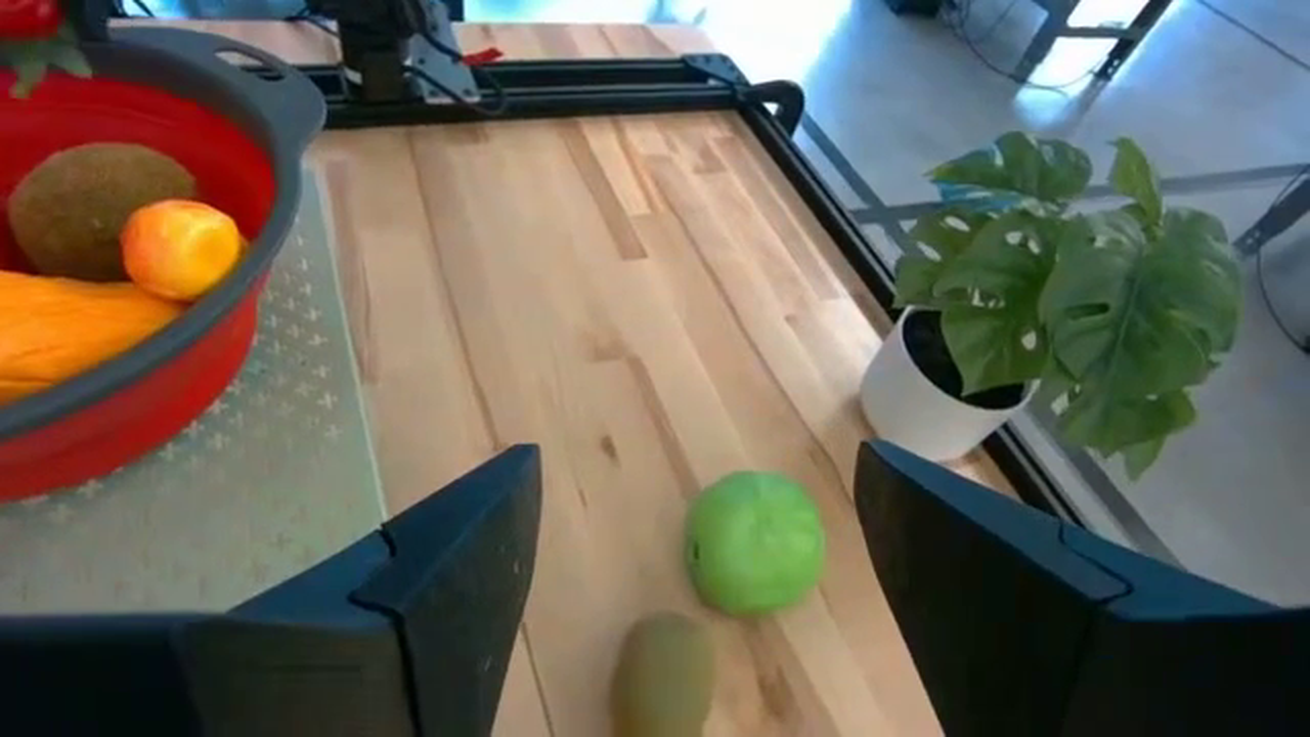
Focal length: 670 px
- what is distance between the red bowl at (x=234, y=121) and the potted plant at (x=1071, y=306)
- about 365 millimeters
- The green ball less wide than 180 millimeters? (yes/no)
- yes
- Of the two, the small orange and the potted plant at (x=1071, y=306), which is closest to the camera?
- the small orange
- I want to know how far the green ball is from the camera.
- about 343 millimeters
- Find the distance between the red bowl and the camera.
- about 259 millimeters
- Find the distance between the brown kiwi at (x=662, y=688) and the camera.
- about 313 millimeters
